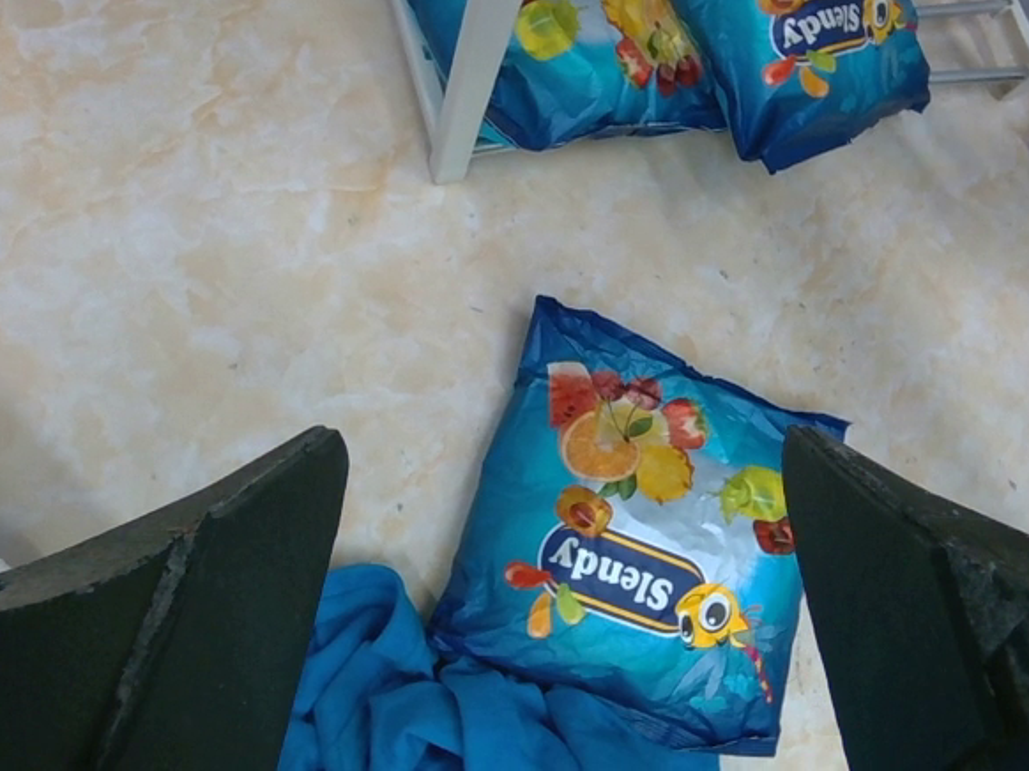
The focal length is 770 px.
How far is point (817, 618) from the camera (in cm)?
12.8
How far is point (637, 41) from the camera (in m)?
0.424
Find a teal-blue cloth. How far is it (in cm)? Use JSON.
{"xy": [396, 709], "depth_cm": 32.1}
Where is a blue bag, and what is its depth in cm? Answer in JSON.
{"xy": [619, 595], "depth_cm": 36.0}
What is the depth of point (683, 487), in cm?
38.9
